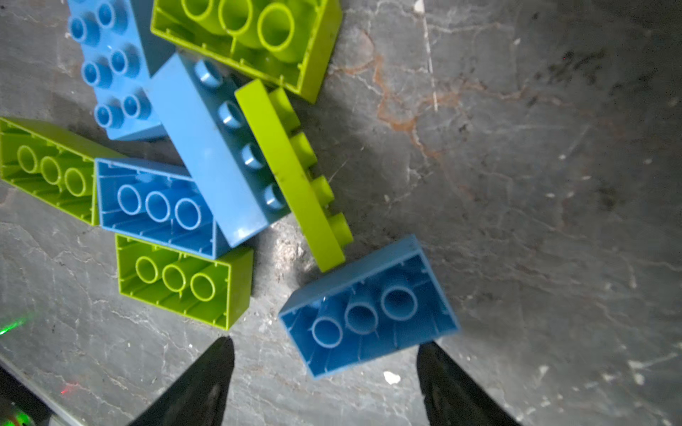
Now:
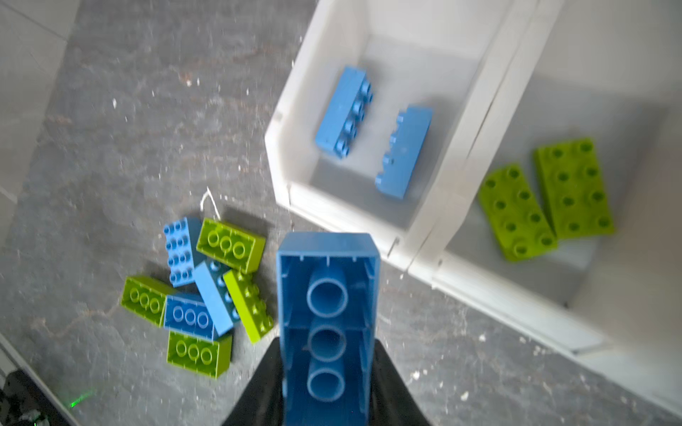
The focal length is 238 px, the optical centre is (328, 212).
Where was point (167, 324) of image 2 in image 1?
[109, 221]
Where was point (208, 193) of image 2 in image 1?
out of view
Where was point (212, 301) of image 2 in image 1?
[210, 165]
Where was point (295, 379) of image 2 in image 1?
moved
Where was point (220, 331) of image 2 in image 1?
[232, 239]
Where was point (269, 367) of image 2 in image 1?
on the gripper
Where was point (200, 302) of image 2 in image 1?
[180, 176]
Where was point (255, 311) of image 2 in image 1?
[326, 189]
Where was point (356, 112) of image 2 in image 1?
out of view
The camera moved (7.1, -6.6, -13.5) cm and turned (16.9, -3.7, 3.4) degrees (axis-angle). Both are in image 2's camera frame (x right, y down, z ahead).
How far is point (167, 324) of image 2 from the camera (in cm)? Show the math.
In image 1: (109, 221)
Lens distortion: small, but non-square pixels can throw off triangulation
Estimated depth ≈ 25.0 cm
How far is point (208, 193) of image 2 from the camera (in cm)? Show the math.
In image 1: out of view, so can't triangulate
Estimated depth ≈ 27.1 cm
